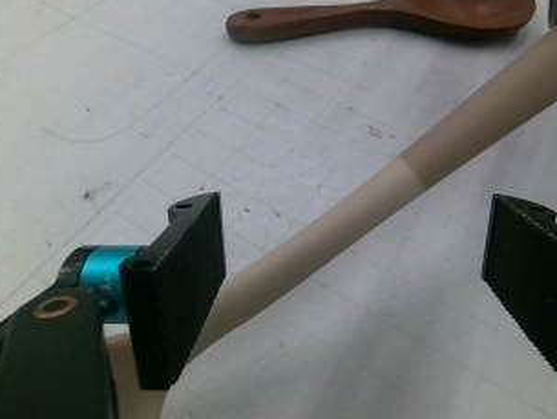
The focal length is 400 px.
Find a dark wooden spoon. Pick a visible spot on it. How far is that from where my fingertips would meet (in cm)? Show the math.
Where the fingertips would meet: at (349, 225), depth ≈ 11.4 cm
Dark wooden spoon: at (384, 15), depth ≈ 26.2 cm
Forward = object depth - fingertip depth = 26.2 - 11.4 = 14.8 cm
Right of the fingertips ≈ 3.6 cm
Down from the fingertips ≈ -12.9 cm
Distance = √(forward² + right² + down²) = √(14.8² + 3.6² + (-12.9)²) = 20.0 cm
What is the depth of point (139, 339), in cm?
7.1
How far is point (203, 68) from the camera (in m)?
0.238
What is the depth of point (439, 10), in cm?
26.5
